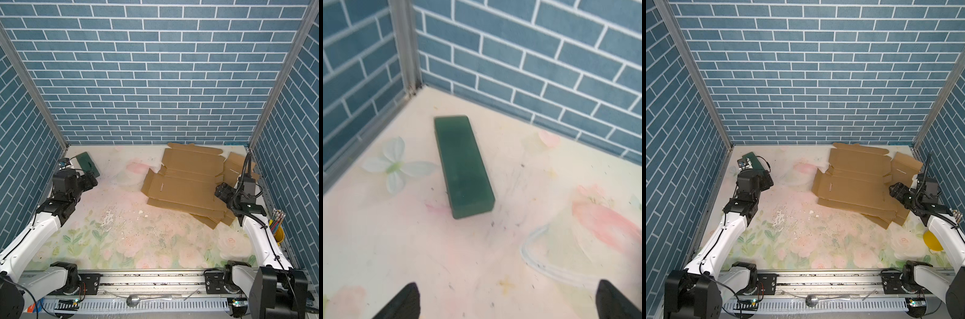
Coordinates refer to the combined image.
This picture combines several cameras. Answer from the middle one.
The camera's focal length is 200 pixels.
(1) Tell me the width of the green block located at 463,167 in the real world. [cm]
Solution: About 7.0 cm.
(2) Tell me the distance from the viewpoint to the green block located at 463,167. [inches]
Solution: About 13.8 in.
